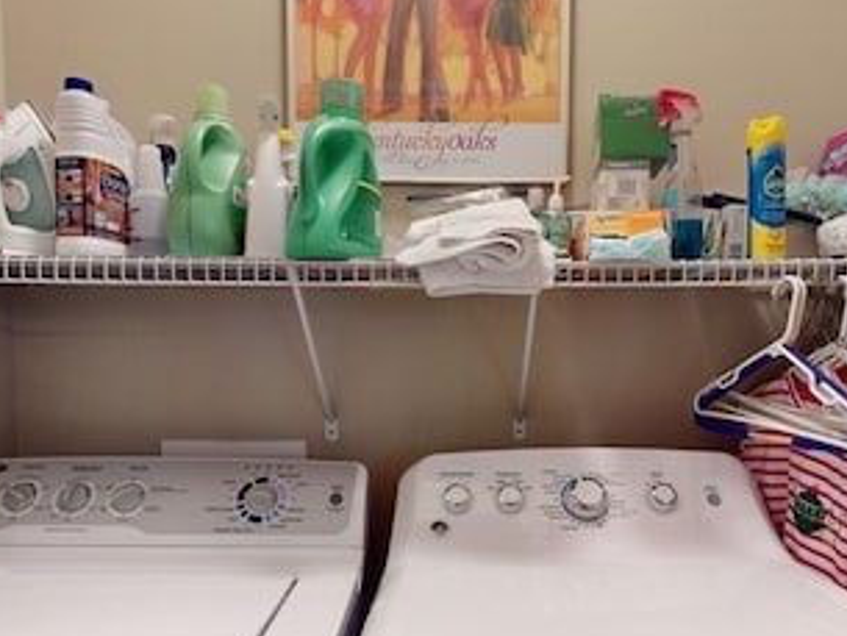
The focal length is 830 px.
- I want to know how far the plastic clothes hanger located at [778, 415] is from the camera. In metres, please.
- 1.25 metres
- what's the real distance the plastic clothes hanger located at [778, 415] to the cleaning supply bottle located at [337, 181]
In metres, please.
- 0.74 metres
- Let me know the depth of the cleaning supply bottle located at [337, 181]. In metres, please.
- 1.19 metres
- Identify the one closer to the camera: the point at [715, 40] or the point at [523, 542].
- the point at [523, 542]
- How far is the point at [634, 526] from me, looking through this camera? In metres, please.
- 1.25 metres
